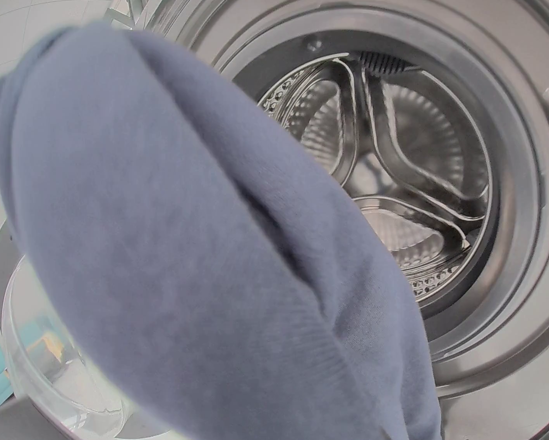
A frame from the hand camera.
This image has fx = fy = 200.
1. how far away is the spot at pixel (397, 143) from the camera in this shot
About 320 mm
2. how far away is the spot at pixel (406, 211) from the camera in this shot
About 354 mm
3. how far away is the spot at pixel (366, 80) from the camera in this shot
About 325 mm
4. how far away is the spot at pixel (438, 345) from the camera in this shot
About 117 mm
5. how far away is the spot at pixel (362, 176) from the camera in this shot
About 373 mm
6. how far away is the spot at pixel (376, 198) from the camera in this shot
About 373 mm
